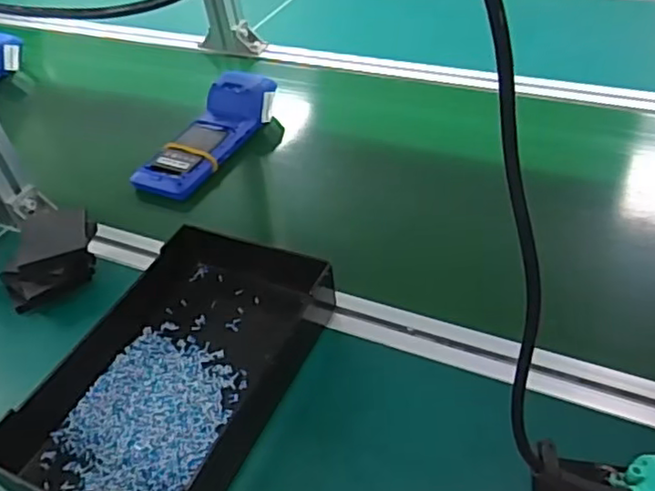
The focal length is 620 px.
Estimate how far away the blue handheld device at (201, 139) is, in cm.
79.0
